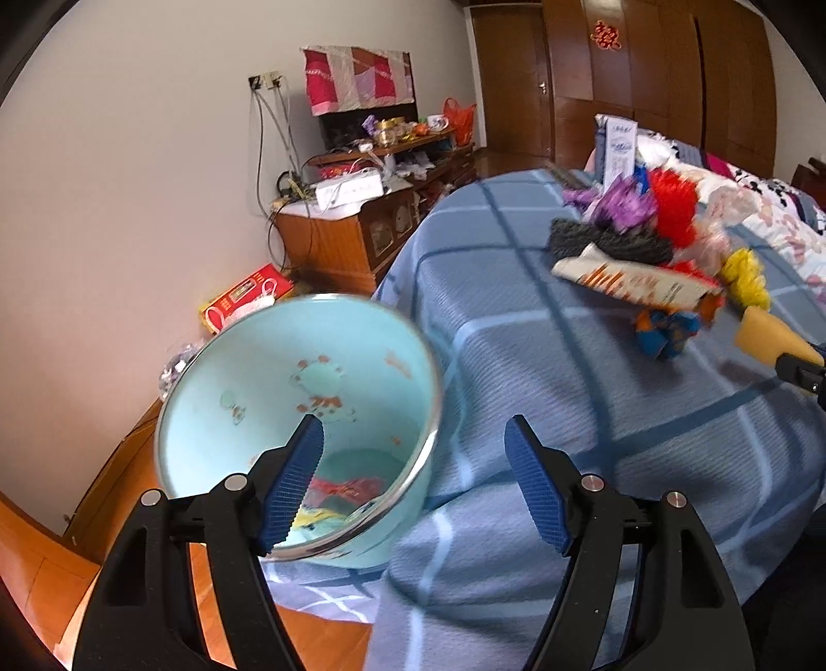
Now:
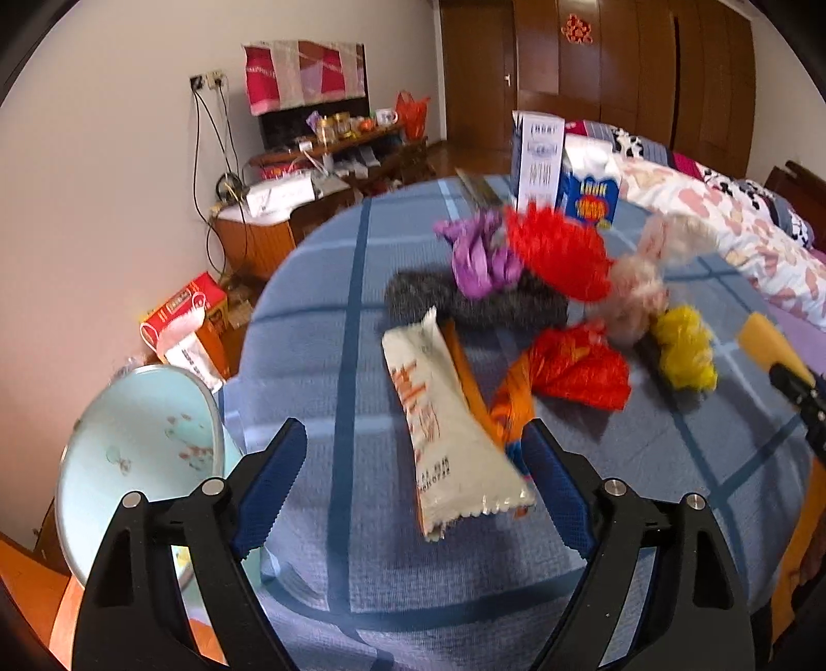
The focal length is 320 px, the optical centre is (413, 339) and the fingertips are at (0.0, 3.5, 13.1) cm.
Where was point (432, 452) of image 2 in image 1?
[661, 290]
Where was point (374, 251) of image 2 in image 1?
[509, 214]
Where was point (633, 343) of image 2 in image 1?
[713, 275]
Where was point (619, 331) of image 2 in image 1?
[704, 267]
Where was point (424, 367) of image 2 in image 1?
[615, 265]
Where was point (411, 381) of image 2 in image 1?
[608, 275]
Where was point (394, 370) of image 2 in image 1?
[583, 276]
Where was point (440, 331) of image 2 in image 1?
[604, 254]
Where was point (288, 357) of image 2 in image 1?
[479, 274]
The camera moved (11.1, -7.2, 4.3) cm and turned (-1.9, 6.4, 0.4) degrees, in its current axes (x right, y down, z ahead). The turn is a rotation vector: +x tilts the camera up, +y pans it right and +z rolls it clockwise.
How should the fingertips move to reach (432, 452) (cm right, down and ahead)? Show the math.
In image 1: (661, 290)
Lens distortion: too large to triangulate
Estimated depth ≈ 10.3 cm
Right of the camera ≈ 0.6 cm
Down from the camera ≈ 3.8 cm
From the fingertips = (right, down, depth) - fingertips = (0.6, 3.8, 10.3) - (0.0, 3.5, 13.1) = (0.6, 0.3, -2.8) cm
Between the fingers? maybe
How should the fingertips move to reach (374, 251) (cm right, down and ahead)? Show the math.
In image 1: (509, 214)
Lens distortion: too large to triangulate
Estimated depth ≈ 30.4 cm
Right of the camera ≈ -3.9 cm
Down from the camera ≈ -8.7 cm
From the fingertips = (right, down, depth) - fingertips = (-3.9, -8.7, 30.4) - (0.0, 3.5, 13.1) = (-3.9, -12.2, 17.3) cm
Between the fingers? no
